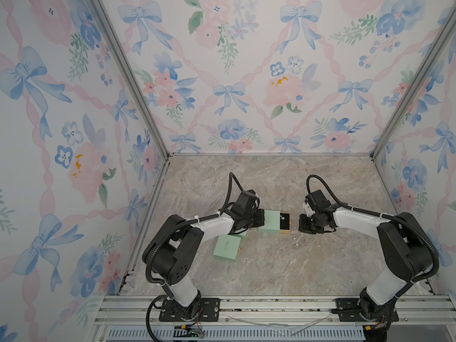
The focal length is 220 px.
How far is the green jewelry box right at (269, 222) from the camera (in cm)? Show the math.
Edge pixels: (268, 233), (270, 210)
Real size ≈ 10.5 cm
Size in the image = √((270 - 268)² + (233 - 210)²) = 23 px
Depth = focal length · real size / size in the image = 220 · 10.5 / 23 = 100.4 cm
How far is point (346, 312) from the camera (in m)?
0.75
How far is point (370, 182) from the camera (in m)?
1.11
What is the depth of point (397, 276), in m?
0.50
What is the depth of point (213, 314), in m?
0.75
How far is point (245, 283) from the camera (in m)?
0.82
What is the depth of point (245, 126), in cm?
113.5
